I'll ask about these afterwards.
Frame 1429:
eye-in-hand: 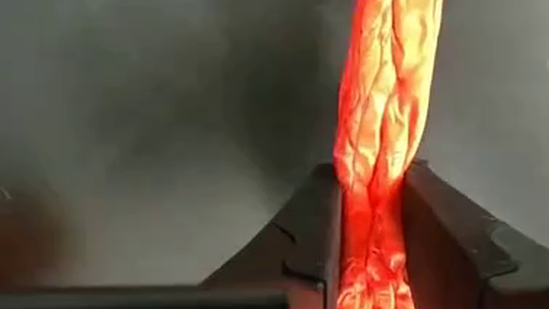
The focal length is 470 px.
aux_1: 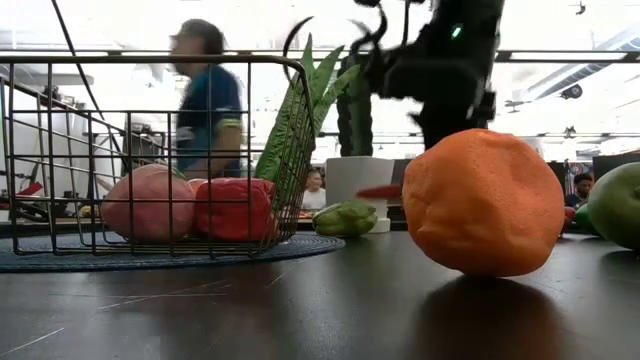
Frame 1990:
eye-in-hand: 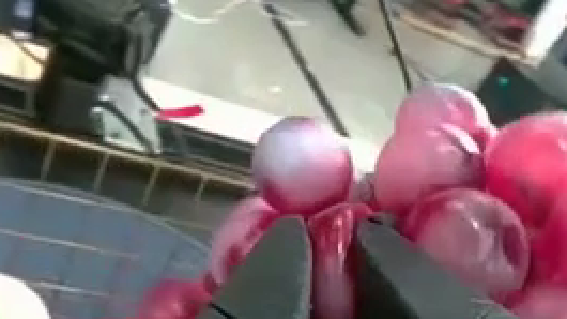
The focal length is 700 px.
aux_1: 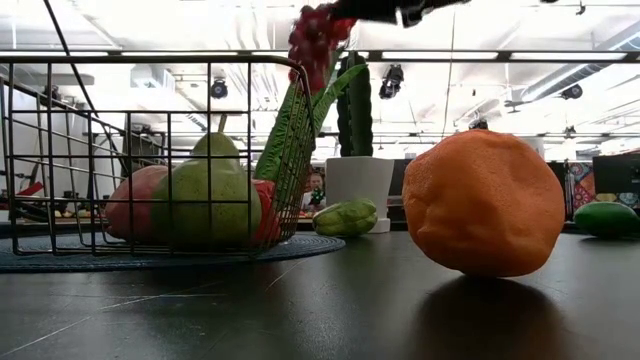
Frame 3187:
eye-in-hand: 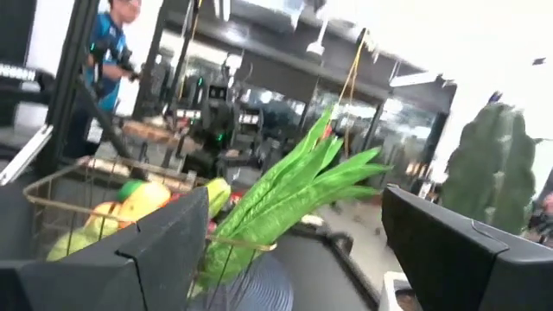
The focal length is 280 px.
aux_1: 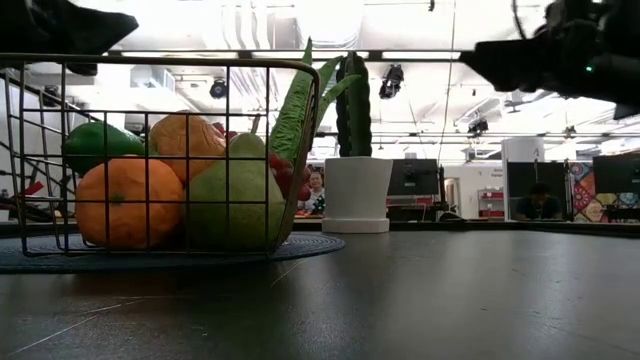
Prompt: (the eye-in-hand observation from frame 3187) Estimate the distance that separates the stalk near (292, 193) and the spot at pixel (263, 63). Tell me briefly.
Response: I'd say 4121 millimeters.

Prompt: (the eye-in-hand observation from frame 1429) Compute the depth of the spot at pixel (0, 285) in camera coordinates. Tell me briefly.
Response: Roughly 171 millimeters.

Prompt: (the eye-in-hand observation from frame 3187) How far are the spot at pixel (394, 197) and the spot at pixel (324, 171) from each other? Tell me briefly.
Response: Just about 208 millimeters.

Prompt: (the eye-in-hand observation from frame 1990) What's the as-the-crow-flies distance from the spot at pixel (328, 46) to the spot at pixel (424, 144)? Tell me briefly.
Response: I get 3904 millimeters.

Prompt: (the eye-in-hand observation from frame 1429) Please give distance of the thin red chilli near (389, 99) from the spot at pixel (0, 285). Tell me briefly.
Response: It comes to 146 millimeters.

